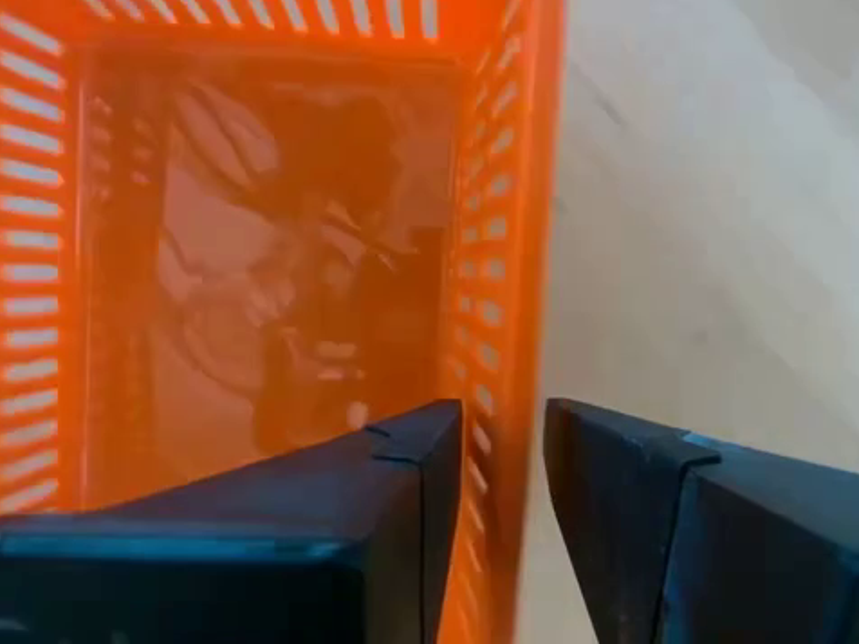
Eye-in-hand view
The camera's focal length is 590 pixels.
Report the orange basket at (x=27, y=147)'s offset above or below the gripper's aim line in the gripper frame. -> Up 0.049 meters
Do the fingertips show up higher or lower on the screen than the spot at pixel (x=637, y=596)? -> Higher
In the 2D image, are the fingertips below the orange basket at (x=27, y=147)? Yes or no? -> Yes
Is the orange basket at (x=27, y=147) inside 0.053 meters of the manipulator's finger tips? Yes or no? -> No
